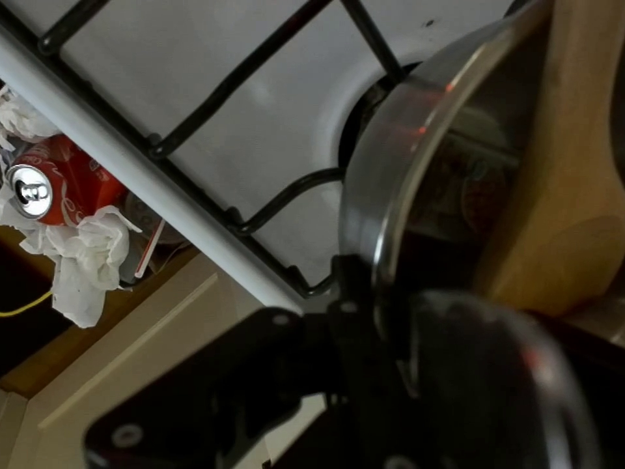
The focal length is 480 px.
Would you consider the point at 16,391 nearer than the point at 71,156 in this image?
No

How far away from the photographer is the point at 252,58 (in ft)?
0.675

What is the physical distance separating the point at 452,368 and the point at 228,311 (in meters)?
0.918

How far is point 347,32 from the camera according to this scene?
0.253m

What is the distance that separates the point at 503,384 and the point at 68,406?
127.2cm

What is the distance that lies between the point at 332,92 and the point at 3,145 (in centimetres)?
36.0

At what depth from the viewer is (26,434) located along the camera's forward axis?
3.800ft

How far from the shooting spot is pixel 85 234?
0.462m

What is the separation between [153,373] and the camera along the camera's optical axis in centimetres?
101.0

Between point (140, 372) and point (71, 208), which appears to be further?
point (140, 372)

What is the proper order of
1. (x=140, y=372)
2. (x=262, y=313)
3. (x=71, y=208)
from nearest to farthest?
1. (x=262, y=313)
2. (x=71, y=208)
3. (x=140, y=372)

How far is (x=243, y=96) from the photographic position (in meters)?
0.249

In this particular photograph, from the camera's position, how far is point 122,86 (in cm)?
22.4

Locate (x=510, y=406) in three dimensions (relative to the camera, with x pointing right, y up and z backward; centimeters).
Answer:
(3.4, -3.0, -8.5)

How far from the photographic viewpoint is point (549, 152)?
148 mm

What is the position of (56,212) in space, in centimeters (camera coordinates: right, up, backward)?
(-24.2, 2.1, -43.5)

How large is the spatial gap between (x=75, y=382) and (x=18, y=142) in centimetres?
91.6

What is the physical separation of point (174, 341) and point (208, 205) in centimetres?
86.4

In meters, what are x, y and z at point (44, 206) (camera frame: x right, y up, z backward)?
(-0.250, 0.026, -0.430)

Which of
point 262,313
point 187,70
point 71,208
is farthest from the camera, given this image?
point 71,208

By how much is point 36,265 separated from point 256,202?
1082mm

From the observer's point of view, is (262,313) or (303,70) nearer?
(262,313)

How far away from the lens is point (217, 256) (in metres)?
0.269
